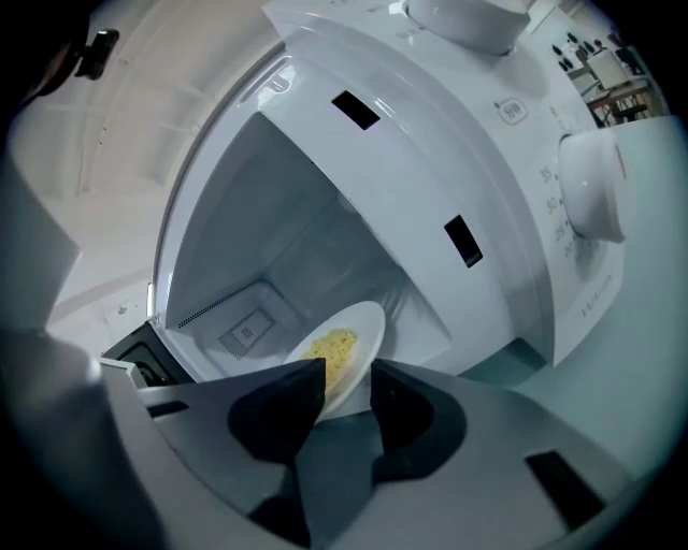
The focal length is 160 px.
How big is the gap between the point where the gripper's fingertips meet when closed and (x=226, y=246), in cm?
17.0

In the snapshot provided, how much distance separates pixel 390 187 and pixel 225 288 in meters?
0.317

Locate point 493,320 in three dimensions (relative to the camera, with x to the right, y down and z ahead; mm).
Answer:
(84, 25, 73)

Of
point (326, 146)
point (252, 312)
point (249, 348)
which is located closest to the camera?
point (326, 146)

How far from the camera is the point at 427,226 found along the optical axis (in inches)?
2.57

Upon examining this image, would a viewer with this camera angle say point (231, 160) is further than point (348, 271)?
No

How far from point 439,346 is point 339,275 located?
0.297m

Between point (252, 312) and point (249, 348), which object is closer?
point (249, 348)

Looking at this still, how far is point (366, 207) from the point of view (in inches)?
2.68

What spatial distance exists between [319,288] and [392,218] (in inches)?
13.40

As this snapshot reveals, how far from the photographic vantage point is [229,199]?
105mm

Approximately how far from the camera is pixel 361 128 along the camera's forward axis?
0.183 feet

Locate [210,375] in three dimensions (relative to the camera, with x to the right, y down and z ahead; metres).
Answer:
(-0.198, 0.141, 0.170)

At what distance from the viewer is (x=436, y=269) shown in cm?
7.1

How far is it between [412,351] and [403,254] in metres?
0.073

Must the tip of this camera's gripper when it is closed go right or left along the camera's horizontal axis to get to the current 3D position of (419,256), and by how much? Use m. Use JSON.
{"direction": "right", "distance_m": 0.040}

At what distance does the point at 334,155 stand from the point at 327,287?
0.337 metres

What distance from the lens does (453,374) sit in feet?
0.301

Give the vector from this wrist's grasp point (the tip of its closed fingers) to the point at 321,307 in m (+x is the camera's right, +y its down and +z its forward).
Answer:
(-0.057, 0.022, 0.293)

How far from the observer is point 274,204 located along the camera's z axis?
0.571ft

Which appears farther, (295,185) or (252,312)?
(252,312)

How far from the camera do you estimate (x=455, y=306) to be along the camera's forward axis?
0.076m

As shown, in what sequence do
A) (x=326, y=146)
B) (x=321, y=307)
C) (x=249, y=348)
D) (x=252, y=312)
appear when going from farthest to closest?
(x=321, y=307) → (x=252, y=312) → (x=249, y=348) → (x=326, y=146)

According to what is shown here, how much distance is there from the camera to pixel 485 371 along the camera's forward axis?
88mm

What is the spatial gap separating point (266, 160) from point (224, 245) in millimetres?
109

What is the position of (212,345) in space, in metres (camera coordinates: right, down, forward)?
(-0.218, 0.109, 0.206)

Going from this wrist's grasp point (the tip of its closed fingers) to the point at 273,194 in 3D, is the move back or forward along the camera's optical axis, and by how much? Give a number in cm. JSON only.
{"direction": "forward", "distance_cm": 4.7}
